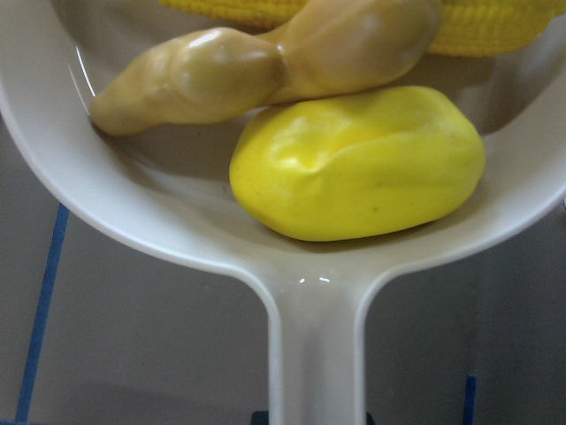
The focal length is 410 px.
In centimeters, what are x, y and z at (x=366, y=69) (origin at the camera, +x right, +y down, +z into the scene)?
(2.5, -4.4, 12.5)

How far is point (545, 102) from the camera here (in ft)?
0.531

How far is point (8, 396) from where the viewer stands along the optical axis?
34.8 cm

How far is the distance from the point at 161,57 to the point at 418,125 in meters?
0.087

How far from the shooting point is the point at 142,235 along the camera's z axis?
13.5 cm

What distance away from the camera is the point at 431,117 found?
13.6 centimetres

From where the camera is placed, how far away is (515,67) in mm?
174

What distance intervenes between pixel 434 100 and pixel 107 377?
1.148 feet

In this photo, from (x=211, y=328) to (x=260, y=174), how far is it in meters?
0.268

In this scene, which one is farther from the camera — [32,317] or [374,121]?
[32,317]

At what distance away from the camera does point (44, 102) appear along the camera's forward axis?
14.8 cm

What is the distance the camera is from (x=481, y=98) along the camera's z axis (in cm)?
18.1

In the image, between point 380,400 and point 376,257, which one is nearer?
point 376,257

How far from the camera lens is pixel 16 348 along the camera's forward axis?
1.155 feet

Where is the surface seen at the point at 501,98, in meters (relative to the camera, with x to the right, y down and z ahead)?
(0.094, -0.050, 0.177)

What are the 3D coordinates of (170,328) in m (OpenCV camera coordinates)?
(-0.101, 0.102, 0.368)

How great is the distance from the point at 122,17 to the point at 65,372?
308 mm

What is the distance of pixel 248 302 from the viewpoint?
0.377 metres

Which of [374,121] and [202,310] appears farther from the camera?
[202,310]

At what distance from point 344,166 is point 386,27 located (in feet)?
0.135

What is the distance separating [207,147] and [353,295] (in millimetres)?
90

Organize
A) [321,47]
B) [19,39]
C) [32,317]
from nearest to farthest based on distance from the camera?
[321,47] < [19,39] < [32,317]

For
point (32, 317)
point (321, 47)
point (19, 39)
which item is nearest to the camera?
point (321, 47)
